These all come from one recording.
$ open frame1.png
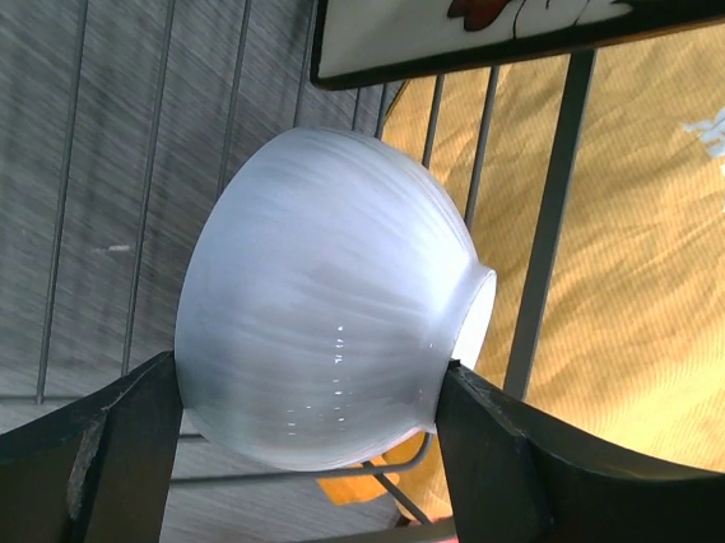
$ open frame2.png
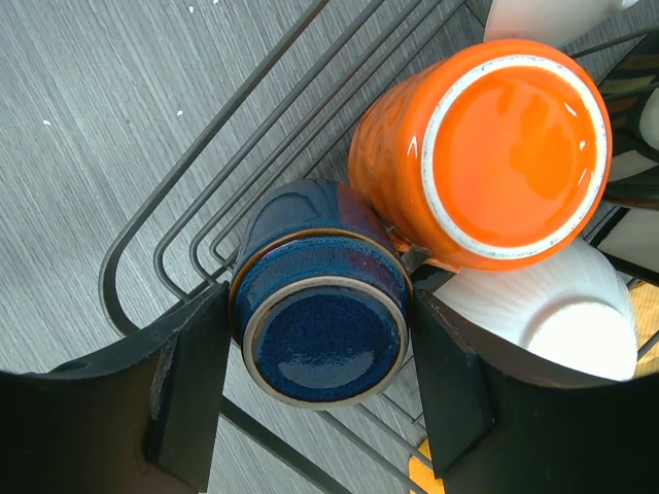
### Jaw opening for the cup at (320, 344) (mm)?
58 millimeters

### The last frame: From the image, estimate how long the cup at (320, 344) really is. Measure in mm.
89 millimeters

